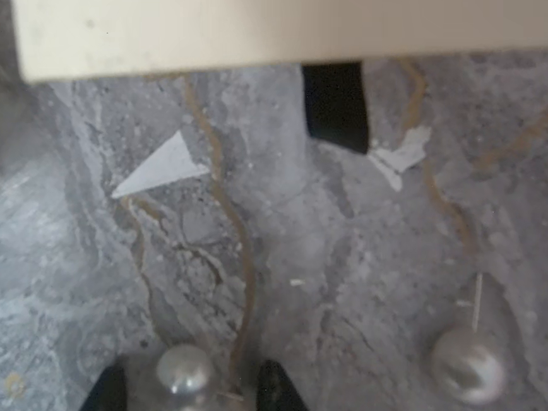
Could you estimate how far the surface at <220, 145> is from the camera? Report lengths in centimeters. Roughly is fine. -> 9 centimeters
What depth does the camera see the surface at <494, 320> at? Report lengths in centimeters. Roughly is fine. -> 11 centimeters
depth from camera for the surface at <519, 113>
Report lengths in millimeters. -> 97 millimeters
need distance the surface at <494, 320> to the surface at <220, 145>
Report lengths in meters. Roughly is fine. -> 0.07 meters
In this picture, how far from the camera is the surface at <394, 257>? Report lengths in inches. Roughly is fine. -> 4 inches
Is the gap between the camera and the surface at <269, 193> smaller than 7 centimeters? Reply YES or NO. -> NO
